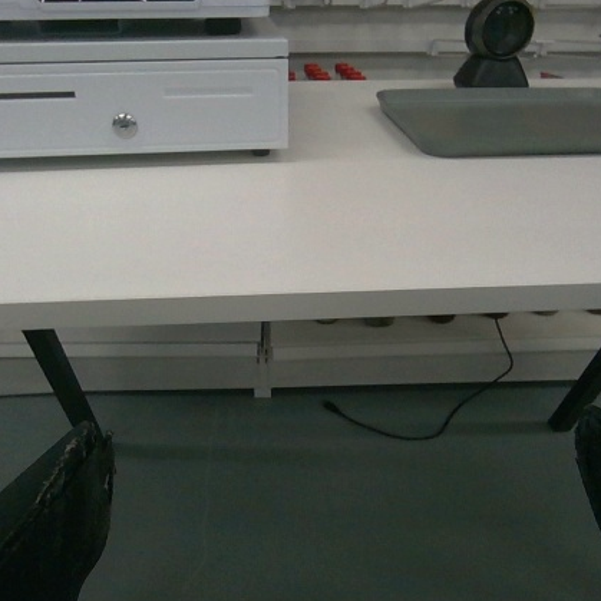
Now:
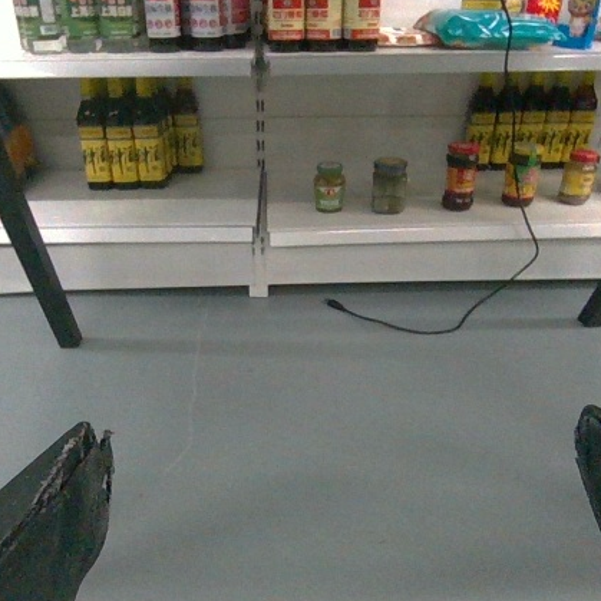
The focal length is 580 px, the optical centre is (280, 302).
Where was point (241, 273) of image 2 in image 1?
[247, 377]
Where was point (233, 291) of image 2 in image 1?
[240, 393]
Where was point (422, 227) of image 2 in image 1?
[409, 342]
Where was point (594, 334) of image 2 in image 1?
[563, 439]
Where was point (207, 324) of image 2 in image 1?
[216, 429]
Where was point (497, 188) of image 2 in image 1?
hidden
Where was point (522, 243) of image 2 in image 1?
[499, 355]
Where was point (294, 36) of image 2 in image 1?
hidden
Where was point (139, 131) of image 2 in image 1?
hidden
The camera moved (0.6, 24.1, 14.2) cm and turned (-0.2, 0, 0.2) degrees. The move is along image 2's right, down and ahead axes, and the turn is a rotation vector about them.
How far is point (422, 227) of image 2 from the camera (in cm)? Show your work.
In image 1: (409, 342)
Lens distortion: small
With the camera's turn undone = (409, 342) rotated by (0.2, 0, -0.2) degrees = (409, 340)
Parallax in y = 340 - 227 = 113 px
Pixels from centre = 340 - 302 = 38 px
Depth = (focal length × move down - pixels from centre × move ahead) / parallax = (580 × 24.1 - 38 × 14.2) / 113 = (13978 - 539.6) / 113 = 13438.4 / 113 = 118.9 cm
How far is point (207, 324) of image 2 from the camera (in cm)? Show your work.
In image 1: (216, 429)
Lens distortion: small
With the camera's turn undone = (216, 429) rotated by (0.2, 0, -0.2) degrees = (216, 427)
Parallax in y = 427 - 324 = 103 px
Pixels from centre = 427 - 302 = 125 px
Depth = (focal length × move down - pixels from centre × move ahead) / parallax = (580 × 24.1 - 125 × 14.2) / 103 = (13978 - 1775) / 103 = 12203 / 103 = 118.5 cm
